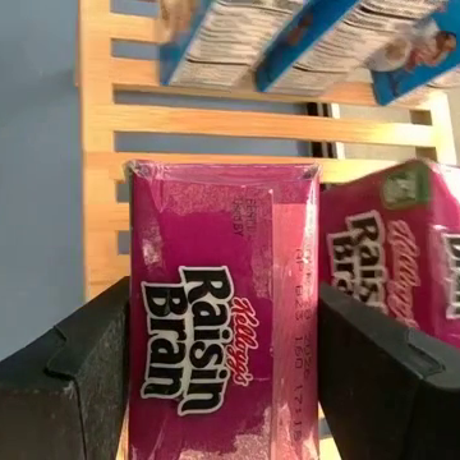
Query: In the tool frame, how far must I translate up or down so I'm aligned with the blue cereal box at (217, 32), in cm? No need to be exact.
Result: up 7 centimeters
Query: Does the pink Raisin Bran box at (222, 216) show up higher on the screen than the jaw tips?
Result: yep
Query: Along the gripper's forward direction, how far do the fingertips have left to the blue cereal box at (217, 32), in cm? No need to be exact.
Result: 10 centimeters
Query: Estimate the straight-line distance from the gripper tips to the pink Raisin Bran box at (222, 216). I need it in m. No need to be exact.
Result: 0.03 meters
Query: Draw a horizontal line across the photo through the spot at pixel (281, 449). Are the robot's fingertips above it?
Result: yep
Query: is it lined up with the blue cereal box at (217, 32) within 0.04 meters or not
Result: nope
